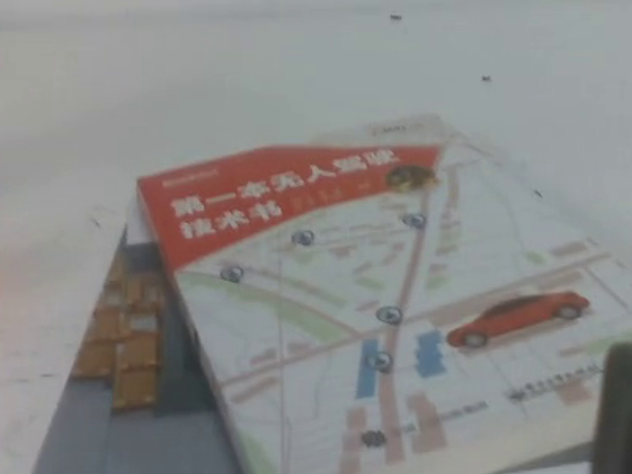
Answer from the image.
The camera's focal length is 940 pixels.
Locate the map-cover book and estimate the distance from the camera (m).
(385,306), 0.407 meters
Let me know the depth of the spot at pixel (485,275). (in m)
The camera is 0.426 meters from the spot at pixel (485,275).
I want to know how far the spot at pixel (68,115) is from the camera. (in m)
Somewhere near 0.676 meters.
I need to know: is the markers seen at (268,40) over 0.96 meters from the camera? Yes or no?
No markers in view, so I can't say.
